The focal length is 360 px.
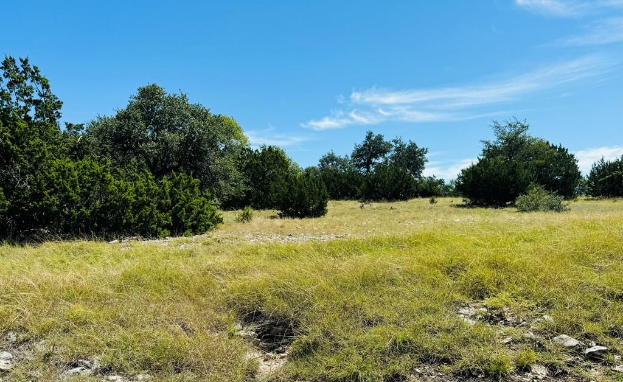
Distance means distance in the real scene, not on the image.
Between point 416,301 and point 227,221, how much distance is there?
458 inches

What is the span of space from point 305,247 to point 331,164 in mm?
53803

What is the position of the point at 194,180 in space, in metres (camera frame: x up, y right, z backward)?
(0.33, -3.83, -11.88)

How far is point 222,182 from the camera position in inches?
787

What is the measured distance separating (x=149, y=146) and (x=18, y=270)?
14.0 metres

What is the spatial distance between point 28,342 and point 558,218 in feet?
37.4

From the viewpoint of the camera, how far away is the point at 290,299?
380 cm

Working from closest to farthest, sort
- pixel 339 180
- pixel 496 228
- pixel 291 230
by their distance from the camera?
pixel 496 228, pixel 291 230, pixel 339 180

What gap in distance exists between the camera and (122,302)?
393 cm

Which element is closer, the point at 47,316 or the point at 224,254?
the point at 47,316

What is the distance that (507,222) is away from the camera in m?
9.62

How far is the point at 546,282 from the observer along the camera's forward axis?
385 cm

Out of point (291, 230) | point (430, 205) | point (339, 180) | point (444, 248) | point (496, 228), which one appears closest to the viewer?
point (444, 248)

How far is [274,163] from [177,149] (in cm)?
831

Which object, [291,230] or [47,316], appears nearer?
[47,316]

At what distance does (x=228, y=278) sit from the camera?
15.1 ft

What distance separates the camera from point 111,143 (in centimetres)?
1852

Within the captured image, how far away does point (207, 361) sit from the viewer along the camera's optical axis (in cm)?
288

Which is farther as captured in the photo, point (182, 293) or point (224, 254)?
point (224, 254)

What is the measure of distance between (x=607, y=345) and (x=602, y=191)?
96.8 ft

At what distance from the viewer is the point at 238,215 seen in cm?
1694

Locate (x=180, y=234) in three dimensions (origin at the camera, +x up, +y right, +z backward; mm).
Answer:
(-1252, -3755, -10406)

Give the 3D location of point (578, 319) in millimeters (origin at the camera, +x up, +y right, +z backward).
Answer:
(-1098, 2292, -3100)
